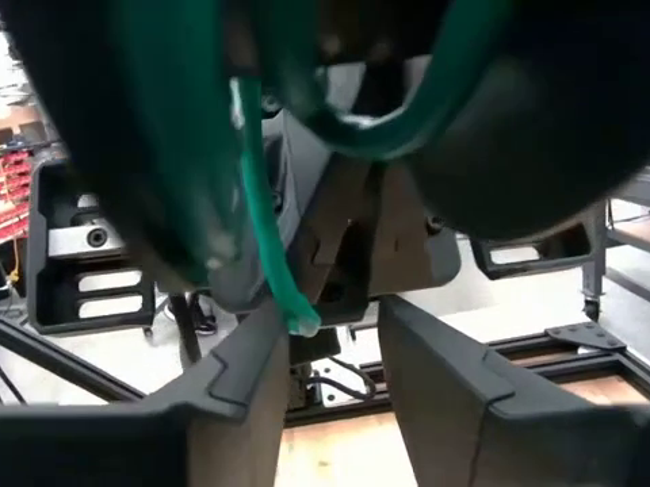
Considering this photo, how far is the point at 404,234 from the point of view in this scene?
109 mm

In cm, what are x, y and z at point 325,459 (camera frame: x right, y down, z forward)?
(0.0, 22.7, 46.2)

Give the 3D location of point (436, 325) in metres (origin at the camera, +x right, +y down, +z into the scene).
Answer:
(0.021, 0.016, 0.085)

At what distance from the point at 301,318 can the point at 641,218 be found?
211.2 cm

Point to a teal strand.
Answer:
[266,244]

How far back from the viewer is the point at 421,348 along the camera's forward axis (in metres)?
0.080

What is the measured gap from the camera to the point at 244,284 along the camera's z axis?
0.122m

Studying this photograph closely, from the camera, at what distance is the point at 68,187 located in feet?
0.474

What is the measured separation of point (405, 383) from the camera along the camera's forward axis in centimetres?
8.9

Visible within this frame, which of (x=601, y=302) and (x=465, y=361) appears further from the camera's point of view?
(x=601, y=302)

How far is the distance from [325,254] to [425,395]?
41 mm

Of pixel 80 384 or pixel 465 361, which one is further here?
pixel 80 384

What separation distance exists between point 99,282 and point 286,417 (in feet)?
1.387

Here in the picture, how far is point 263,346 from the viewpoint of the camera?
0.073 metres

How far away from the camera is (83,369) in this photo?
1.572ft

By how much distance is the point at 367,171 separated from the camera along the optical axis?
9.1 cm

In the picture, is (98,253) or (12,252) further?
(12,252)

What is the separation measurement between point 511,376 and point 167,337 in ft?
8.208
